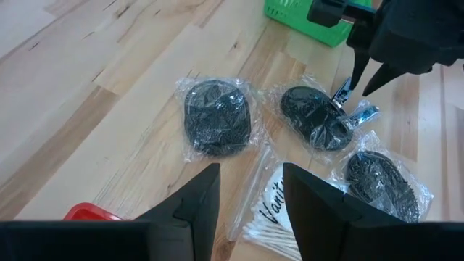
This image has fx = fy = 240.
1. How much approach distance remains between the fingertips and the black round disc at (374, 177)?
5.2 in
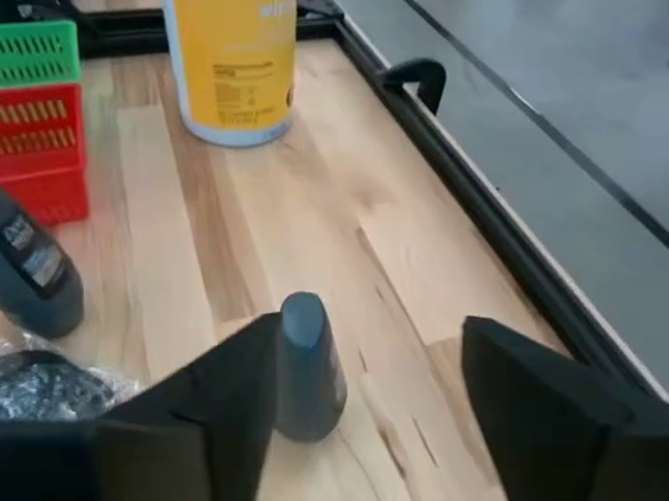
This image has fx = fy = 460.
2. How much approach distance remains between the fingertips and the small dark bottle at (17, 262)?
4.7 in
